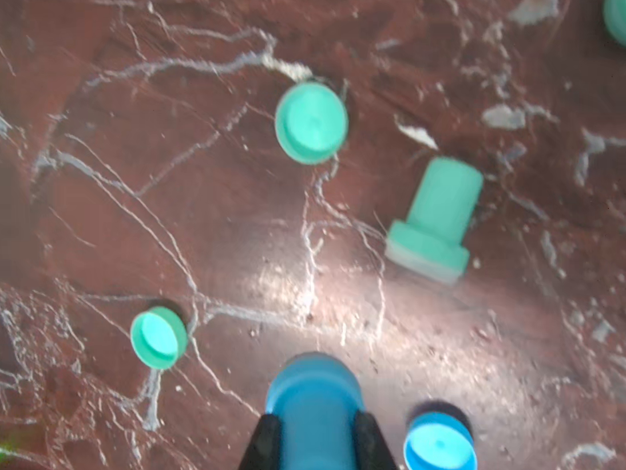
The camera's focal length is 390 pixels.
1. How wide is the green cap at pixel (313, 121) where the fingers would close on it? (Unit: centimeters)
3cm.
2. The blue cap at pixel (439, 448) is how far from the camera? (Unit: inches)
6in.
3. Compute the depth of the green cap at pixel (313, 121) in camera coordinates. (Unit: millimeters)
143mm.
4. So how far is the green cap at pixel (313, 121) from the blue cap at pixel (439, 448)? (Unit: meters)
0.13m.
